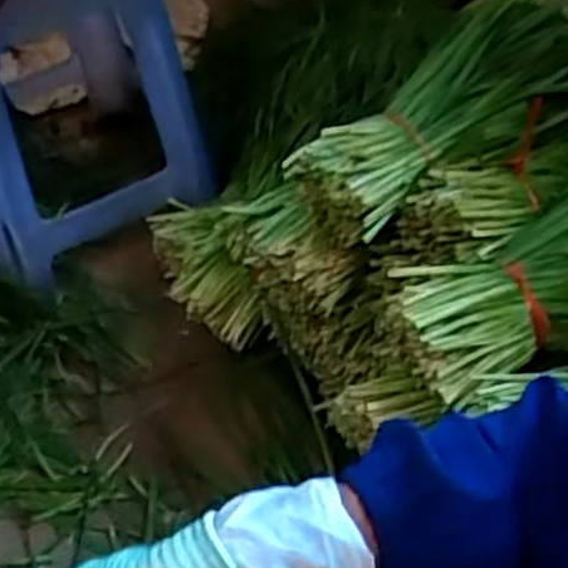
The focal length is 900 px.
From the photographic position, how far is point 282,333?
1121 millimetres

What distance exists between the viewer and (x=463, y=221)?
848mm

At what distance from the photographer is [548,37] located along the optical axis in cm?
103.0

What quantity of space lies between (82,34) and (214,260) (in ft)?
1.334

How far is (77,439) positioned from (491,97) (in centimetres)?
64.7

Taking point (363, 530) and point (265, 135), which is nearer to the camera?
point (363, 530)

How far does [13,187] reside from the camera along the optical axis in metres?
1.211

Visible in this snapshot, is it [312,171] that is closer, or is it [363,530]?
[363,530]

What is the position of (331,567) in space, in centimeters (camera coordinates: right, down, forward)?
(2.1, 12.5, 38.9)

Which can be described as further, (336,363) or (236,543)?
(336,363)

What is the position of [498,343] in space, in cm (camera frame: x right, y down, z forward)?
(18.3, 5.1, 76.1)

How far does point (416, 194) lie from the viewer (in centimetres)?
88.7

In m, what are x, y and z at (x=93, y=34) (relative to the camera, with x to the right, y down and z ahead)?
(-0.266, -0.348, 1.288)

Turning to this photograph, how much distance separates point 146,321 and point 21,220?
215mm

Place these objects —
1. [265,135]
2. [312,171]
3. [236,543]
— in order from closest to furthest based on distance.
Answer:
[236,543] → [312,171] → [265,135]

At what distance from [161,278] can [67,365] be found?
209 millimetres

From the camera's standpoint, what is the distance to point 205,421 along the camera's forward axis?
1168 millimetres

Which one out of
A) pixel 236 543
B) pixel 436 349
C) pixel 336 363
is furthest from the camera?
pixel 336 363

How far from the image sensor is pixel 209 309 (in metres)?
1.114

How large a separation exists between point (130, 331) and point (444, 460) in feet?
2.971

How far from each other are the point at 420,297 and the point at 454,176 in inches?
6.31

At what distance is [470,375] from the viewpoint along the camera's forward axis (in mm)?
755

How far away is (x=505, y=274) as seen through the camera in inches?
30.60
